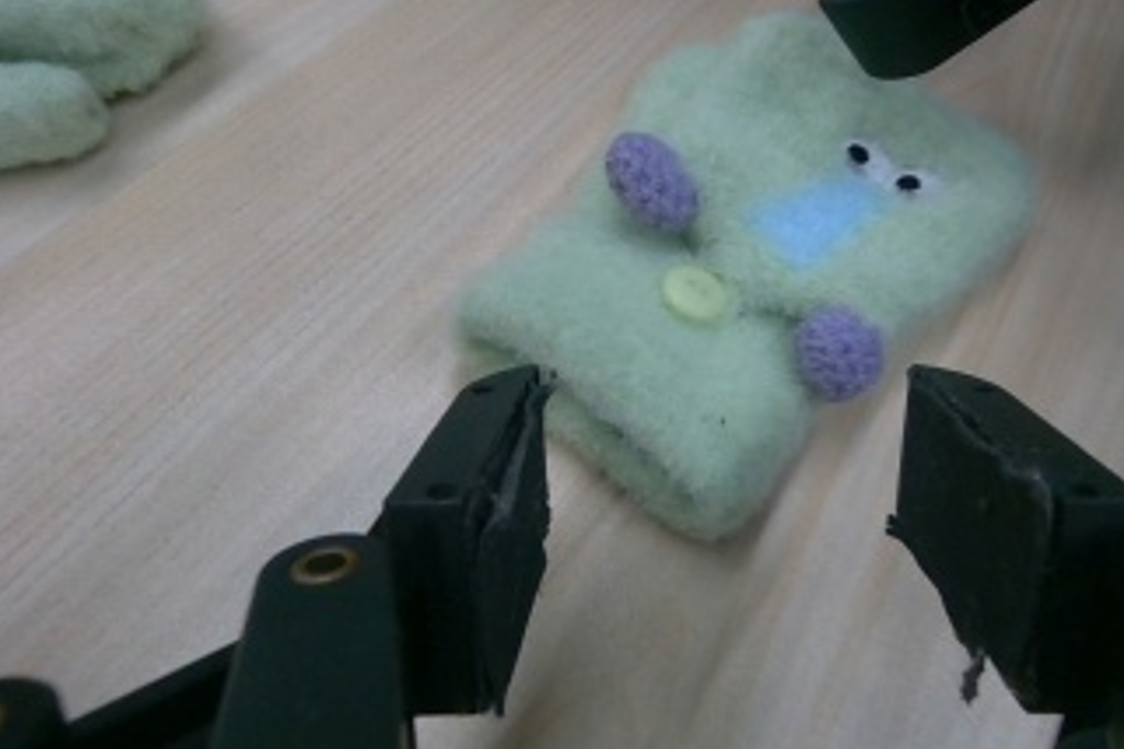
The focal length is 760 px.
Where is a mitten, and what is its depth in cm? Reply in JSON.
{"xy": [747, 299], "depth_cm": 13.0}
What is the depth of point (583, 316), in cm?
12.0
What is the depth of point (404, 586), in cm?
6.8
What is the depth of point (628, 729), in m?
0.11
